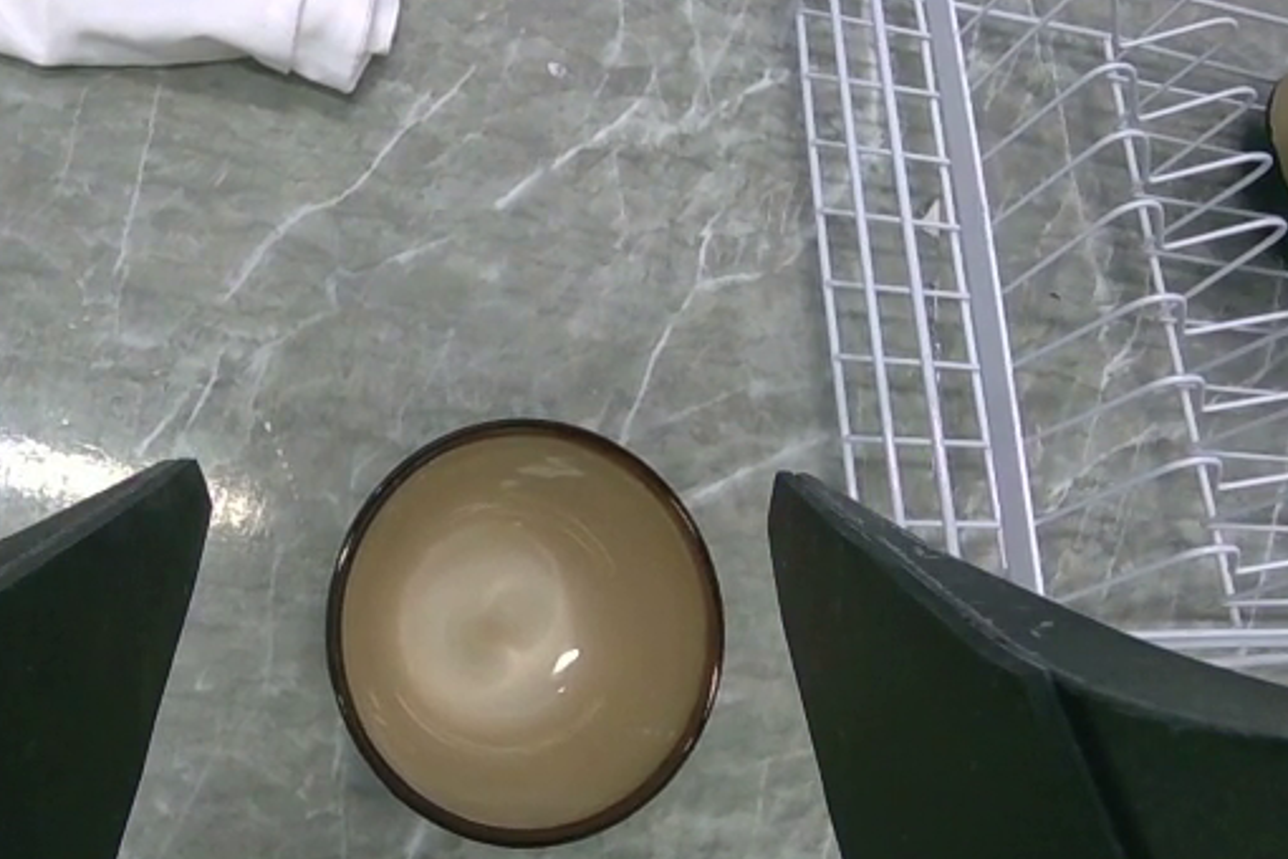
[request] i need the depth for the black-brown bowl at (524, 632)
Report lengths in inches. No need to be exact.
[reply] Looks like 13 in.
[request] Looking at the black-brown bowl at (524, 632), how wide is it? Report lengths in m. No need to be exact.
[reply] Somewhere near 0.11 m.
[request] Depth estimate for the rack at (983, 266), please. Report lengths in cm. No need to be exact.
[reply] 28 cm or so.
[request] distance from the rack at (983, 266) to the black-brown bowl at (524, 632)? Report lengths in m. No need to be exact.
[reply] approx 0.18 m
